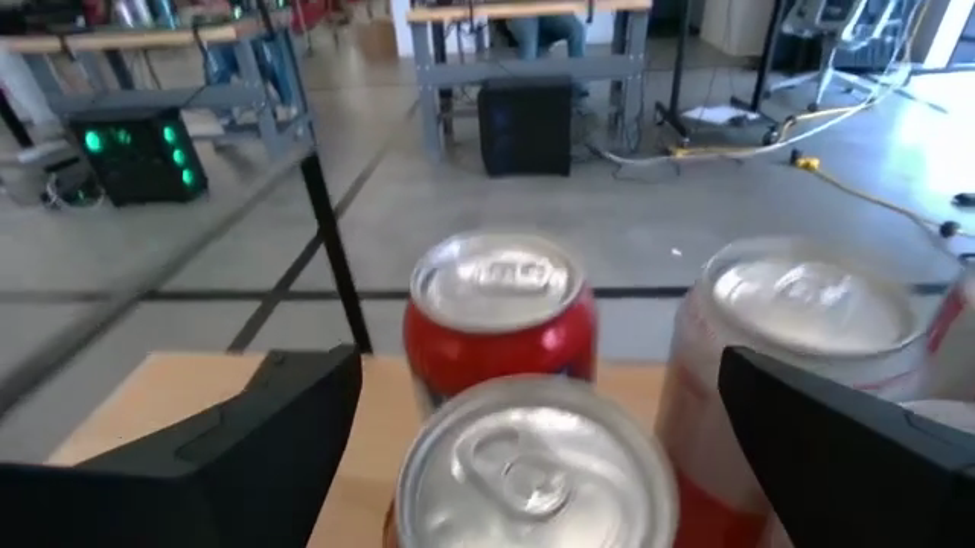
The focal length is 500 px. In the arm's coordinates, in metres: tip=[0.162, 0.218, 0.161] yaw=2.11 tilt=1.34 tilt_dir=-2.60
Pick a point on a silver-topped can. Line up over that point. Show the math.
Silver-topped can: at (533, 455)
Going straight down, the gripper lands at: (536, 403)
Offset right in the image ≈ -0.001 m
Offset up in the image ≈ -0.012 m
Image right, in the arm's axes = (cos(yaw), sin(yaw)) = (cos(2.11), sin(2.11)) = (-0.513, 0.858)
Image up, in the arm's axes = (-sin(yaw), cos(yaw)) = (-0.858, -0.513)
Move = offset right × image right + offset up × image up = -0.001 × (-0.513, 0.858) + (-0.012) × (-0.858, -0.513) = (0.011, 0.005) m
Goal = tip + move = (0.162, 0.218) + (0.011, 0.005) = (0.173, 0.223) m
Length of the move = √(0.011² + 0.005²) = 0.012 m
Lined up before the move (within 0.02 m)? 0.012 < 0.02, so yes
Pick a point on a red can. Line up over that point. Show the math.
Red can: at (501, 312)
Going straight down, the gripper lands at: (536, 403)
Offset right in the image ≈ -0.008 m
Offset up in the image ≈ 0.034 m
Image right, in the arm's axes = (cos(yaw), sin(yaw)) = (cos(2.11), sin(2.11)) = (-0.513, 0.858)
Image up, in the arm's axes = (-sin(yaw), cos(yaw)) = (-0.858, -0.513)
Move = offset right × image right + offset up × image up = -0.008 × (-0.513, 0.858) + 0.034 × (-0.858, -0.513) = (-0.025, -0.024) m
Goal = tip + move = (0.162, 0.218) + (-0.025, -0.024) = (0.137, 0.194) m
Length of the move = √((-0.025)² + (-0.024)²) = 0.035 m
Lined up before the move (within 0.02 m)? 0.035 ≥ 0.02, so no
